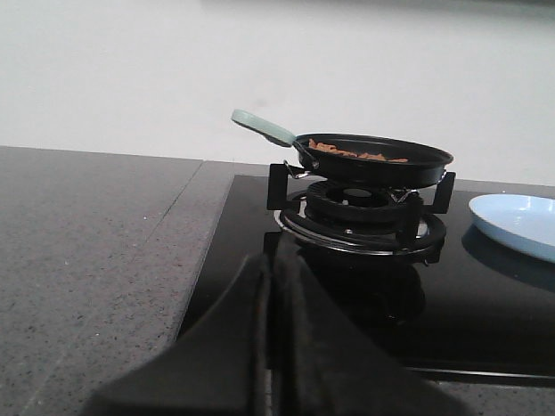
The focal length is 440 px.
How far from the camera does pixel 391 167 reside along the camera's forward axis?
387mm

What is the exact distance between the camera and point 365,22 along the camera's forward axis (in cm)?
66.5

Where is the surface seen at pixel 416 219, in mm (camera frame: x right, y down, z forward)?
(125, 10, 393)

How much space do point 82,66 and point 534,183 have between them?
777mm

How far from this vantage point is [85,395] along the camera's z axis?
8.95 inches

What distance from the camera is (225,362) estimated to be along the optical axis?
68mm

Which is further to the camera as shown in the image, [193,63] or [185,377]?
[193,63]

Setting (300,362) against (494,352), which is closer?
(300,362)

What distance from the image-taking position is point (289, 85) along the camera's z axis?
69.6cm

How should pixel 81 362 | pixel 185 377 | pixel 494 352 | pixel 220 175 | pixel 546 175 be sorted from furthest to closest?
pixel 546 175 → pixel 220 175 → pixel 494 352 → pixel 81 362 → pixel 185 377

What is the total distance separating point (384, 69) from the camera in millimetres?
690

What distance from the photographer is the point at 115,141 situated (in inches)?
28.41

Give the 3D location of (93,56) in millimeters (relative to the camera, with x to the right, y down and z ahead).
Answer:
(-285, -235, 674)

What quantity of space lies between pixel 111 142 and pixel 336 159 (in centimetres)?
46.5

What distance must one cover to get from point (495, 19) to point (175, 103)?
0.520 m

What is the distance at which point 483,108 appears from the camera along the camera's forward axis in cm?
71.7

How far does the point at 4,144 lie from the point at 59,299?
532mm

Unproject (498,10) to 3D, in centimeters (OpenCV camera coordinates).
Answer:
(34.1, -30.6, 66.6)

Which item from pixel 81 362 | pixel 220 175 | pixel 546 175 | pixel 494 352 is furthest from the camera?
pixel 546 175

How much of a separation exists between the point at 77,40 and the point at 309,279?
0.697m

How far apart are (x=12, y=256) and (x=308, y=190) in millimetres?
279

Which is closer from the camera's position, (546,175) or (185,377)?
(185,377)

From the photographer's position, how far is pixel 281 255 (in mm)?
395
